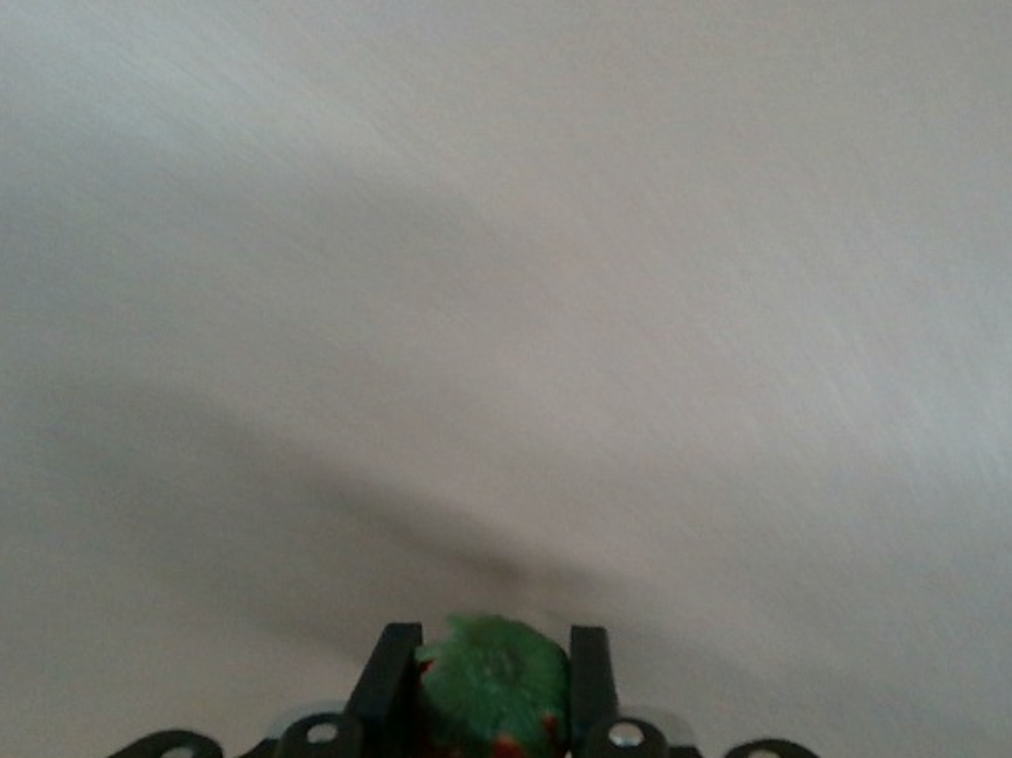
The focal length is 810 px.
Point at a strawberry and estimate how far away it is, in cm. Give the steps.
Pixel: (491, 709)
Opposite edges: (412, 710), (570, 710)
Apparent size = 570 − 412 = 158 px
Real size ≈ 2.7 cm
Distance = focal length × real size / apparent size = 810 × 2.7 / 158 = 13.8 cm
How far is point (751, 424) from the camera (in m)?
0.170
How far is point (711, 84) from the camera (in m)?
0.163
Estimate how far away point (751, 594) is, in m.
0.174
